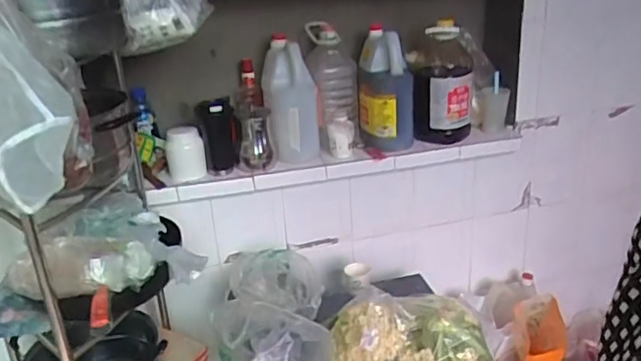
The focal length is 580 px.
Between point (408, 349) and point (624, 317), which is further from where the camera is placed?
point (408, 349)

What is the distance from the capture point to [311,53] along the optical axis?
5.090 ft

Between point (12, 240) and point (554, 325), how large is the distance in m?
1.539

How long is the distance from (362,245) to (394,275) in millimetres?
165

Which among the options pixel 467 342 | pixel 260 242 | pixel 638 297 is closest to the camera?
pixel 638 297

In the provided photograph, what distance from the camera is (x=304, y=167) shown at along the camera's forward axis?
1576 millimetres

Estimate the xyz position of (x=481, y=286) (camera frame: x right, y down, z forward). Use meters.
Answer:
(0.532, 0.353, 1.913)

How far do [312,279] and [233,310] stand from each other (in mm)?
336

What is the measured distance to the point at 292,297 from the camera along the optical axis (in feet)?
4.996

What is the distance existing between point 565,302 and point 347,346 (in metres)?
0.874

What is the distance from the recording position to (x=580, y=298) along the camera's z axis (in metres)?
1.849

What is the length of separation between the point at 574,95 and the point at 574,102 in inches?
0.87

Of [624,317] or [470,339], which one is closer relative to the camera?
[624,317]

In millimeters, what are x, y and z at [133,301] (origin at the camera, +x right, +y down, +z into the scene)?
(-364, 236, 1126)

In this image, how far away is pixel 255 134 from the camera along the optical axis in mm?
1526

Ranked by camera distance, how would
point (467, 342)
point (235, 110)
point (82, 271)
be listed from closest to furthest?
point (82, 271)
point (467, 342)
point (235, 110)

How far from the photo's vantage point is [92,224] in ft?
4.086

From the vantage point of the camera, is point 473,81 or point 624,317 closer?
point 624,317

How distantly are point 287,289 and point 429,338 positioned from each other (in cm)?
42.1

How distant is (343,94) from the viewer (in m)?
1.595

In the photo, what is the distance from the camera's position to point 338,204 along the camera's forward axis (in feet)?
5.453

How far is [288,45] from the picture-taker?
152.9cm

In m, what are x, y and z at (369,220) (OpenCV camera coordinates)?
(0.146, 0.118, 1.705)
